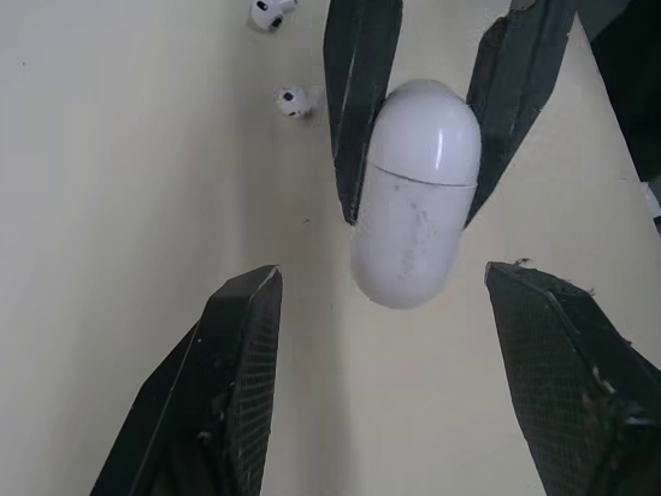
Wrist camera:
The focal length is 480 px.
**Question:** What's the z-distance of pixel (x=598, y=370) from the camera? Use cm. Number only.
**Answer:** 6.1

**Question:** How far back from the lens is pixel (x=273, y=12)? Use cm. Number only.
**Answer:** 25.4

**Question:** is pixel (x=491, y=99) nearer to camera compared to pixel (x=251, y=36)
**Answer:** Yes.

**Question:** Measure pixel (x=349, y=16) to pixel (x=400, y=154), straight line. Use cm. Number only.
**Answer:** 3.2

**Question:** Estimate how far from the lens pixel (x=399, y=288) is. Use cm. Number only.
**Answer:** 8.9

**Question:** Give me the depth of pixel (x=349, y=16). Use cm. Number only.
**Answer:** 9.2

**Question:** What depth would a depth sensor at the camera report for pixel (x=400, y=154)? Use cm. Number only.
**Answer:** 8.2

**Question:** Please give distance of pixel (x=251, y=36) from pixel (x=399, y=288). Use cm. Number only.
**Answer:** 21.2

